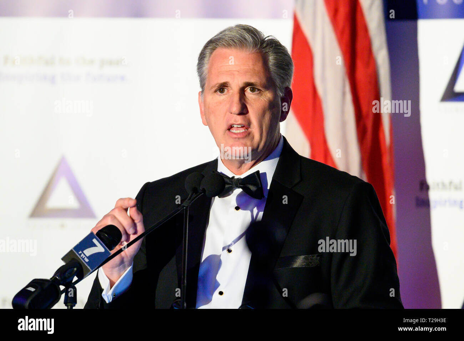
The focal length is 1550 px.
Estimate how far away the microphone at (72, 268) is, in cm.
258.4
